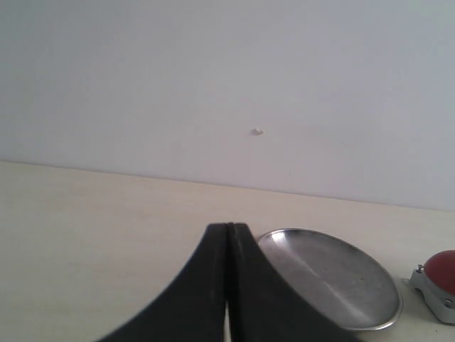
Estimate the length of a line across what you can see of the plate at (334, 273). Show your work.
Physical size: about 19.7 cm
Opposite edges: (272, 231), (393, 319)
Size in pixels = sqrt((393 - 272)^2 + (319 - 231)^2) = 150 px
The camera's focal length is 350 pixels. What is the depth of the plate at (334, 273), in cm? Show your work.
Depth = focal length * physical size / size in pixels = 350 * 19.7 / 150 = 46.0 cm
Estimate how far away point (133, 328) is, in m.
0.061
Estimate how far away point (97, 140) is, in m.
0.685
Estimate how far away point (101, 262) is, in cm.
44.9
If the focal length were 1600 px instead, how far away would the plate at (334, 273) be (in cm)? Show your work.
Depth = focal length * physical size / size in pixels = 1600 * 19.7 / 150 = 210.1 cm
